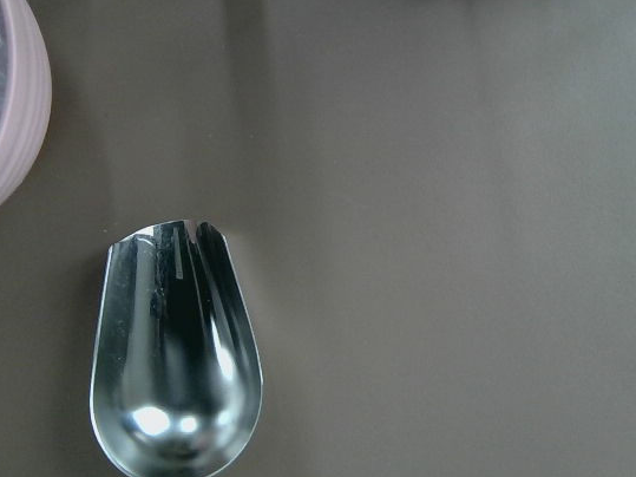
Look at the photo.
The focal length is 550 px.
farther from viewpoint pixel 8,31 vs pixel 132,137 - Pixel 132,137.
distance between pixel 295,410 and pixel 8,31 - 255 millimetres.
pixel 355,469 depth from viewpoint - 341 millimetres.
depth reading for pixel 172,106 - 342 millimetres.
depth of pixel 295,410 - 343 millimetres.
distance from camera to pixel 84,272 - 349 millimetres.
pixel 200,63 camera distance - 341 millimetres.
